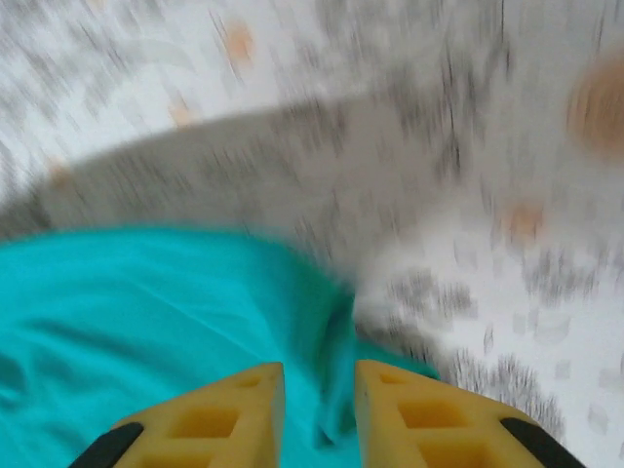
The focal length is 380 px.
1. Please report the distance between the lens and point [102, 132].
192 mm.
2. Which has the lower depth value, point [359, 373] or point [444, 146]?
Point [359, 373].
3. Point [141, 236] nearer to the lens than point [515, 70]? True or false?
False.
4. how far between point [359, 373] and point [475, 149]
100 mm.
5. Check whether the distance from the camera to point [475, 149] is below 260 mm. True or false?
True.
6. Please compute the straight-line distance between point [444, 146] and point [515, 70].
37 mm.
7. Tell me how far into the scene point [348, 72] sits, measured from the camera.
158 mm.
